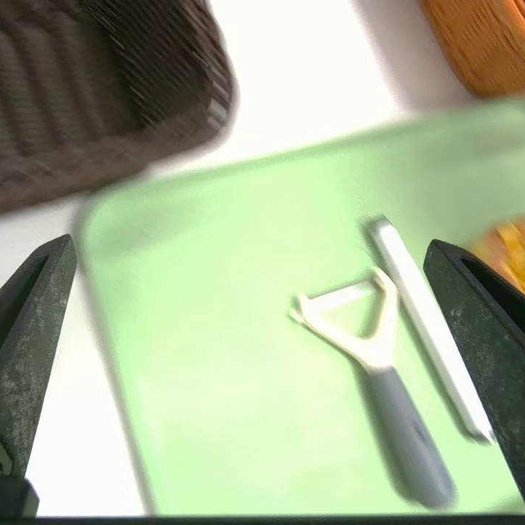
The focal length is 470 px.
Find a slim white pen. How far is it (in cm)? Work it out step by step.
Pixel: (419, 301)
Edges: (377, 217), (488, 440)
Size in the image = sqrt((488 - 377)**2 + (440 - 217)**2) = 249 px
Actual size ~ 15.7 cm
Depth = focal length * actual size / size in the image = 470 * 15.7 / 249 = 29.6 cm
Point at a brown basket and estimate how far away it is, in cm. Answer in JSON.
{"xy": [40, 93], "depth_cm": 31.2}
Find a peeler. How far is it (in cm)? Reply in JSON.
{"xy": [419, 458], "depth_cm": 26.7}
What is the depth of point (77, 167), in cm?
21.9
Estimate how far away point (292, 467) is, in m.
0.275
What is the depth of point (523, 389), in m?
0.082
